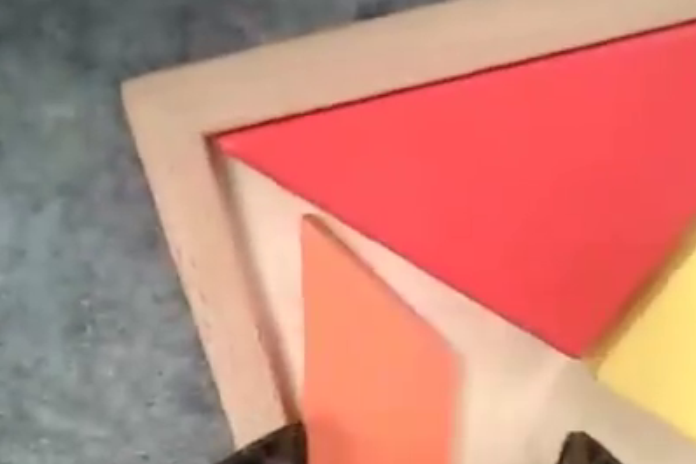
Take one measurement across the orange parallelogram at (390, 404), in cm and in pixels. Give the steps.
Actual size ≈ 2.9 cm
Opposite edges: (301, 404), (457, 404)
Size in pixels = 457 - 301 = 156 px
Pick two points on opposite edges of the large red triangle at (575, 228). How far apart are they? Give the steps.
Actual size ≈ 4.9 cm
Opposite edges: (536, 60), (601, 337)
Size in pixels = √((601 - 536)² + (337 - 60)²) = 285 px
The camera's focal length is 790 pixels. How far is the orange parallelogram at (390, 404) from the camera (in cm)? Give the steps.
Depth = focal length × actual size / size in pixels = 790 × 2.9 / 156 = 14.7 cm
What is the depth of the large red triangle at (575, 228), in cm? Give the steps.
Depth = focal length × actual size / size in pixels = 790 × 4.9 / 285 = 13.6 cm
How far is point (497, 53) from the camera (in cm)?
11.9
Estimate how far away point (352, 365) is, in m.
0.139
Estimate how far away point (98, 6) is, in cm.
11.9
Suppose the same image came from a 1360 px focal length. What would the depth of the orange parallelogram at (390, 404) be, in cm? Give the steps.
Depth = focal length × actual size / size in pixels = 1360 × 2.9 / 156 = 25.3 cm
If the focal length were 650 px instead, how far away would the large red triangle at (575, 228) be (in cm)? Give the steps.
Depth = focal length × actual size / size in pixels = 650 × 4.9 / 285 = 11.2 cm
